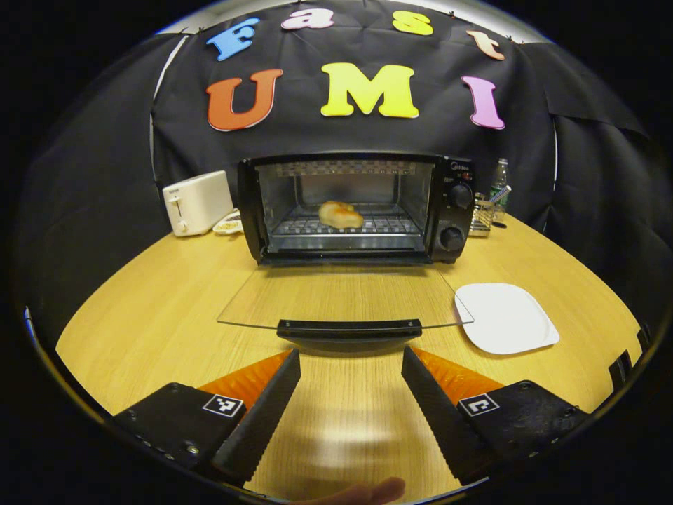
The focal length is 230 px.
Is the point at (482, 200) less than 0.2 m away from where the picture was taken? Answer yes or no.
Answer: No.
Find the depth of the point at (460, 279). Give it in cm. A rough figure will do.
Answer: 29 cm.
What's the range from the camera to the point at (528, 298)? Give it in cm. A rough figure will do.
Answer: 22 cm.
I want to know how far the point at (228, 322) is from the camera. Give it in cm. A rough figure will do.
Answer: 24 cm.
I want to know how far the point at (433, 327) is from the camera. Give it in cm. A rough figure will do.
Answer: 21 cm.
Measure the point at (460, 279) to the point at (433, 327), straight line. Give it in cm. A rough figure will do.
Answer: 12 cm.
